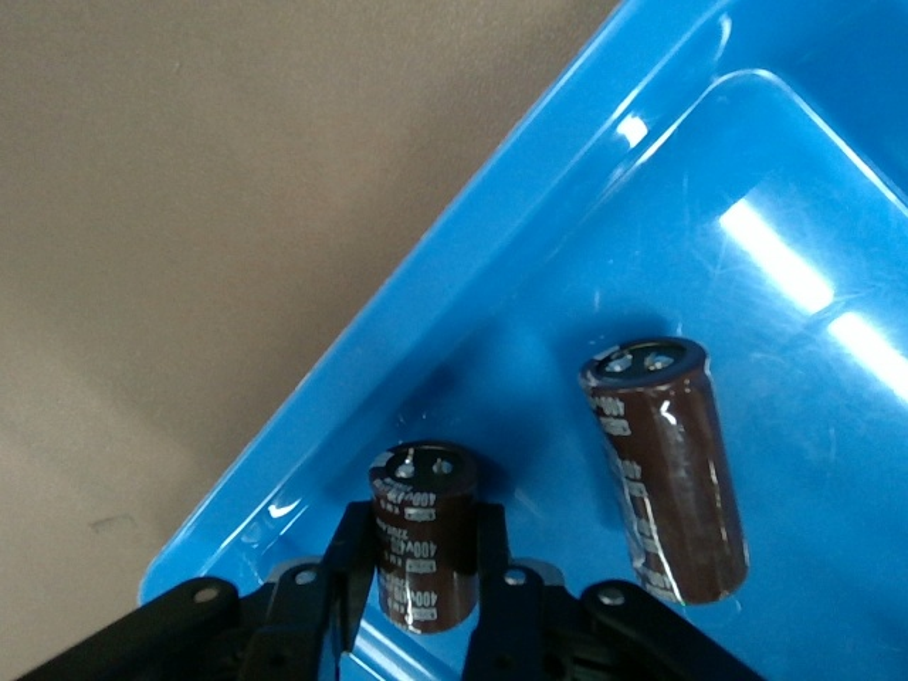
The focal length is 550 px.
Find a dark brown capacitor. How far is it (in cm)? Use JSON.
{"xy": [647, 389], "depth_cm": 12.1}
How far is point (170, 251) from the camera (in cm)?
15.8
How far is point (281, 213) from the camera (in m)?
0.149
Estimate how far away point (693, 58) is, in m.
0.098
